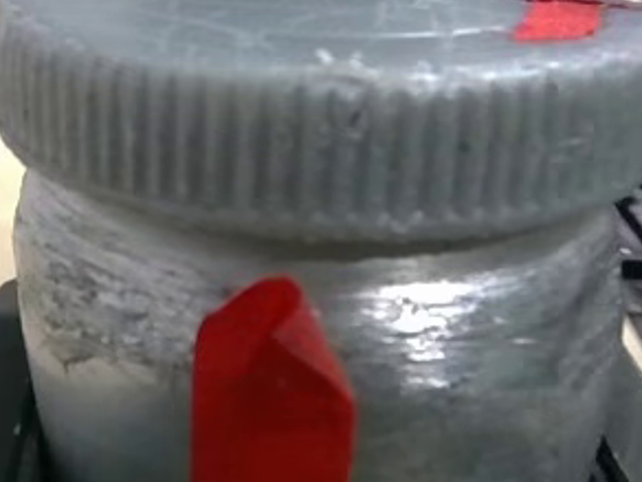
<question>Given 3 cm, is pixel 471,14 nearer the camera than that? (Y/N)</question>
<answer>N</answer>
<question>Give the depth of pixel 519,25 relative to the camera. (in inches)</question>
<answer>2.5 in</answer>
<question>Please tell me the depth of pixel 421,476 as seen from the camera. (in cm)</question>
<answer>5.8 cm</answer>
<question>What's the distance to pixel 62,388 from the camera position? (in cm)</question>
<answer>6.0 cm</answer>
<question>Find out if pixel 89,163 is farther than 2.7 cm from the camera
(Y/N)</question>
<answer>Y</answer>
